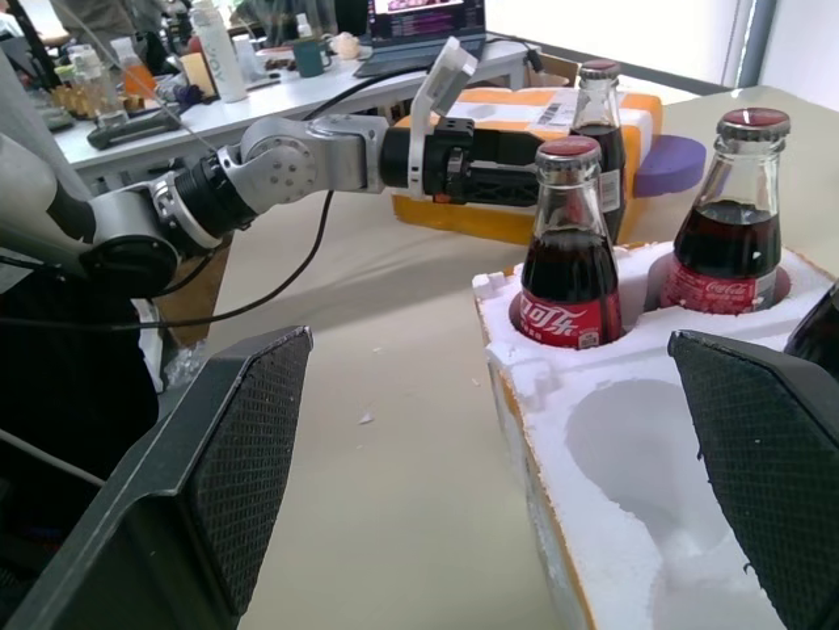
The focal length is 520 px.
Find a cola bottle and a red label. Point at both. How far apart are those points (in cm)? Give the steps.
Cola bottle: at (726, 248), depth: about 24.5 cm
Red label: at (548, 322), depth: about 25.1 cm
Offset across the image: about 9.0 cm
Depth offset = 25.1 - 24.5 = 0.6 cm
Total distance = sqrt(offset across the image^2 + depth offset^2) = sqrt(9.0^2 + 0.6^2) = 9.0 cm
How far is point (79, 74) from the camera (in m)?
1.256
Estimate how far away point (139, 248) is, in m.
0.414
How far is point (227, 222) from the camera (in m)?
0.441
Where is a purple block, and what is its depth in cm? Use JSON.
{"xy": [674, 164], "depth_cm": 48.8}
